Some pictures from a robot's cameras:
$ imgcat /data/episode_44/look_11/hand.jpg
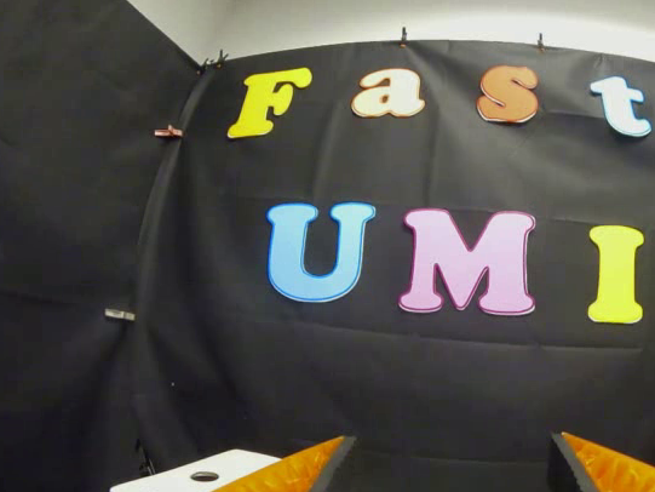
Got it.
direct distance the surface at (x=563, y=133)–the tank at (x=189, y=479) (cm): 142.2
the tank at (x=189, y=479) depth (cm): 54.4
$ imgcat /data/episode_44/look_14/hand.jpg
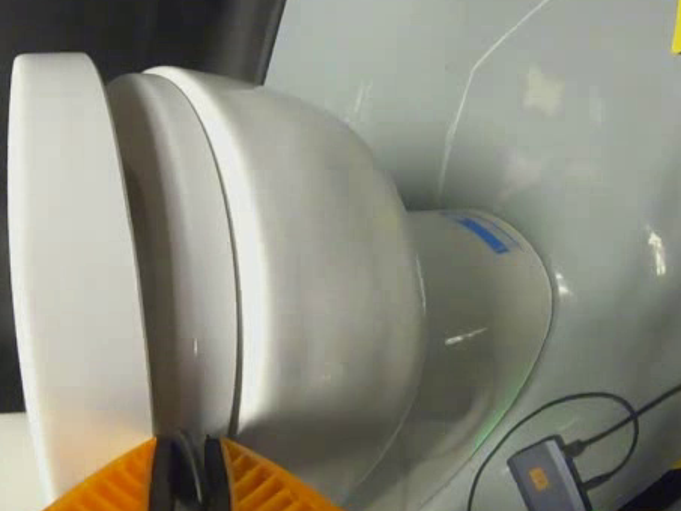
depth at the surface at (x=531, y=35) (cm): 34.2
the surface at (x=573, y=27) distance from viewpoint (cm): 30.5
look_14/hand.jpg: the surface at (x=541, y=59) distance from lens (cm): 33.8
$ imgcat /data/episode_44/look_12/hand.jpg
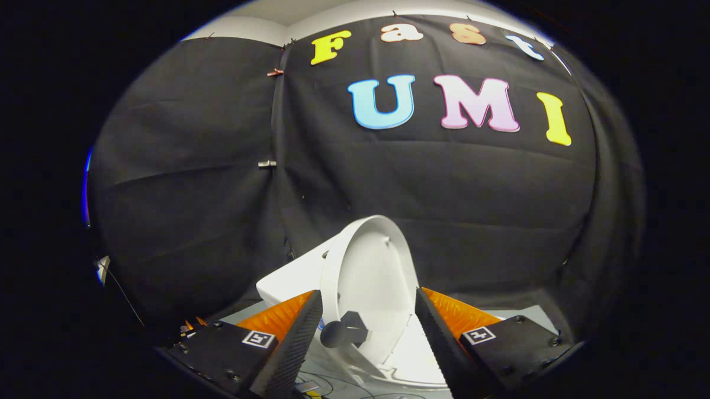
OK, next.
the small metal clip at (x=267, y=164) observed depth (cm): 113.8
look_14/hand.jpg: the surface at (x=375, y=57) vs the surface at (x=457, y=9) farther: surface at (x=375, y=57)
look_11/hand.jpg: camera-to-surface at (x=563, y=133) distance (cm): 106.4
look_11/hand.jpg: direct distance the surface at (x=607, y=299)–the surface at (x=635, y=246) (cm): 20.9
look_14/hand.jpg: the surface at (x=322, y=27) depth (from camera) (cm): 61.2
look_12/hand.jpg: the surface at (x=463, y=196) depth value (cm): 75.3
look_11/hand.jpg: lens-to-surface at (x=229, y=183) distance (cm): 139.1
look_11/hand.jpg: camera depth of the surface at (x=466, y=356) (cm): 92.9
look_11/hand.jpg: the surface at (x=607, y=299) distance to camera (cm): 85.1
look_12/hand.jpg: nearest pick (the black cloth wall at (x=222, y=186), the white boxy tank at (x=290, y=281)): white boxy tank
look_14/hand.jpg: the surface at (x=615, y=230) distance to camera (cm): 29.8
